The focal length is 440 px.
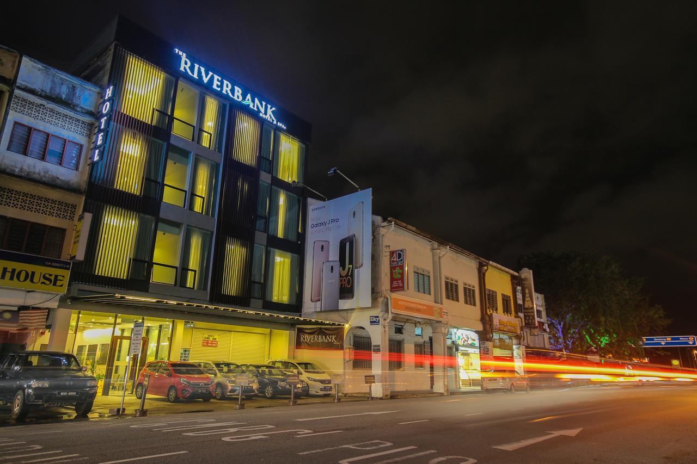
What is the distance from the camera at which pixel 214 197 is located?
24250 millimetres

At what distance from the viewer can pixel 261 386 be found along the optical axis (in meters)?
20.3

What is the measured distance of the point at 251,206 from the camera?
2584cm

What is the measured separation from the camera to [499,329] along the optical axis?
35.1m

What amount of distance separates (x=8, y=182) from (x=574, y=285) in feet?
165

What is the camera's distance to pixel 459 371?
106ft

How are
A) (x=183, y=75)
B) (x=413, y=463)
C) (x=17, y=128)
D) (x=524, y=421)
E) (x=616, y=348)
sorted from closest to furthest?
(x=413, y=463), (x=524, y=421), (x=17, y=128), (x=183, y=75), (x=616, y=348)

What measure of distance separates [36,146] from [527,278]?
3867cm

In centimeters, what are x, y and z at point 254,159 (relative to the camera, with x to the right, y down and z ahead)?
(-569, -439, 2664)

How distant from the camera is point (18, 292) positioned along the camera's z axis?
16.4m

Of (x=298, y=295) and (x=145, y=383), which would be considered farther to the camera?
(x=298, y=295)

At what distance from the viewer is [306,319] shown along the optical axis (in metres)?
24.4

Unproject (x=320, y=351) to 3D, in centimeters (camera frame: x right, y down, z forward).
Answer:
(-167, 713, 2619)

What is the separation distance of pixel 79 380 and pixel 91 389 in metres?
0.42

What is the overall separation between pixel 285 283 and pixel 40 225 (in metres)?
13.3

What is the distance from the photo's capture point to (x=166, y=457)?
6.73 meters

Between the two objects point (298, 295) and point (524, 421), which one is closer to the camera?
point (524, 421)

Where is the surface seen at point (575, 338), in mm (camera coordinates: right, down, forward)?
(25721, 12104, 49875)

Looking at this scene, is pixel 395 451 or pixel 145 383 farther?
pixel 145 383

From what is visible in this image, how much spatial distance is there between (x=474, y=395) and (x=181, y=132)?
72.3 feet

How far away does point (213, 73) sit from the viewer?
83.5ft

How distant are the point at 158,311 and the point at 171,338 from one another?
1955mm

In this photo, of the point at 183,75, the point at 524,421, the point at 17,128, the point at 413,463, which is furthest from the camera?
the point at 183,75
